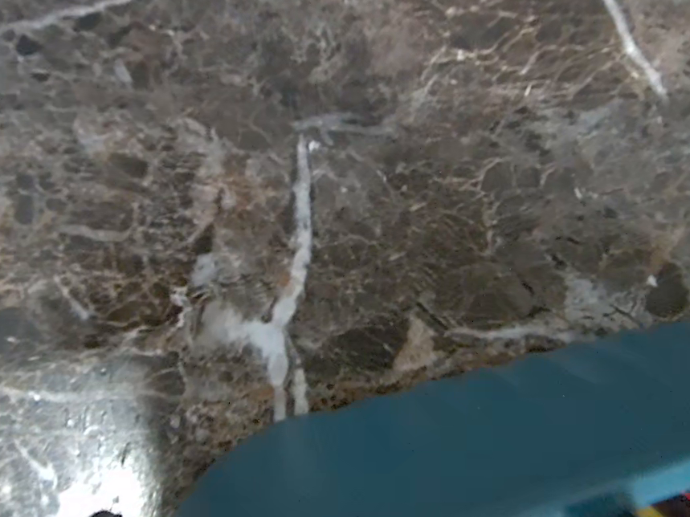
Q: Depth estimate for the wall @ x=469, y=466, please.
A: Around 0.102 metres.
Q: The spot at pixel x=687, y=154 — depth?
A: Around 0.159 metres.
Q: How far back from the lens is the spot at pixel x=165, y=376?
A: Around 0.132 metres.
